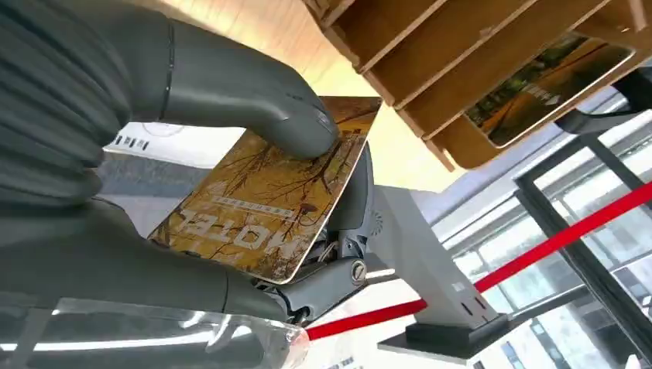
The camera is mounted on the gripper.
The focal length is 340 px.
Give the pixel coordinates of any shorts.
not visible

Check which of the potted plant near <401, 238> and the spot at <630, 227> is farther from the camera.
not in view

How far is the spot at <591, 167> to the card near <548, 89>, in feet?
about 10.3 ft

